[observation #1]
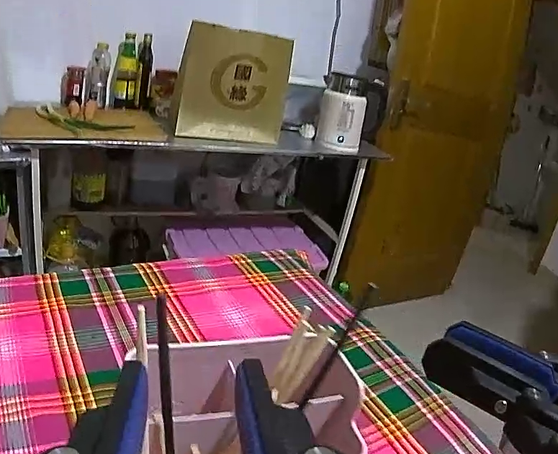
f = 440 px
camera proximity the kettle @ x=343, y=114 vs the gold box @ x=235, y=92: gold box
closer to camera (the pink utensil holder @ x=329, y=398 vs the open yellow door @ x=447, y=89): pink utensil holder
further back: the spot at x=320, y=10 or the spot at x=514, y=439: spot at x=320, y=10
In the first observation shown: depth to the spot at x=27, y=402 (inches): 13
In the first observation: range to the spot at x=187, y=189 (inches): 62
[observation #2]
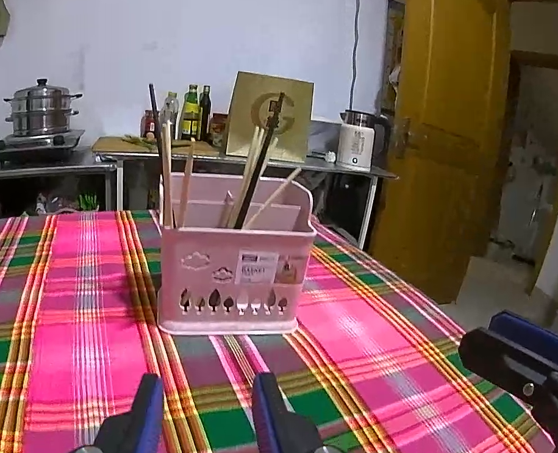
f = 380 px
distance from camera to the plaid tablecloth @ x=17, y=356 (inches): 10
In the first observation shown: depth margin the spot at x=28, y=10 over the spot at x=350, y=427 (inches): 34
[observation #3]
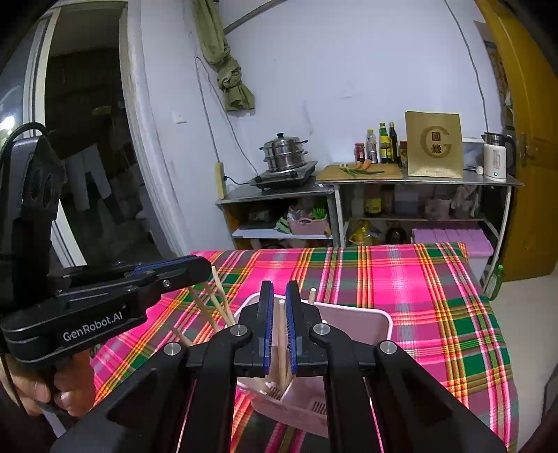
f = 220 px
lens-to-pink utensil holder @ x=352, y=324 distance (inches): 7
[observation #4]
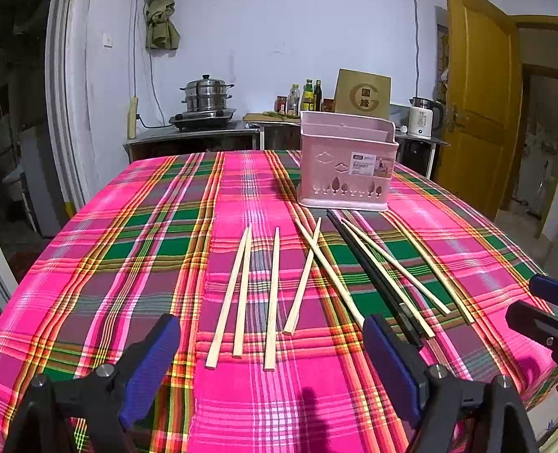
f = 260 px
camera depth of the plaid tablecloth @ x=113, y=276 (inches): 9
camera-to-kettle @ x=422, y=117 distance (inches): 48
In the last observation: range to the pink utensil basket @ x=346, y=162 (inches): 14
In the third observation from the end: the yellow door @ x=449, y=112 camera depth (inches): 65
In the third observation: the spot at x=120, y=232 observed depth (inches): 98
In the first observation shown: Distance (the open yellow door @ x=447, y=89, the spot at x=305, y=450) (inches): 69
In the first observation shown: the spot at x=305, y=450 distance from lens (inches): 3
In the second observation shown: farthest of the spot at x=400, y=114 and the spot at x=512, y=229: spot at x=512, y=229
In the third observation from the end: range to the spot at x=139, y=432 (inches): 3
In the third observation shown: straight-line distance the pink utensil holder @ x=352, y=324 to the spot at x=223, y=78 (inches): 64
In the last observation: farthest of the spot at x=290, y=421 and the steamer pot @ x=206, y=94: steamer pot @ x=206, y=94
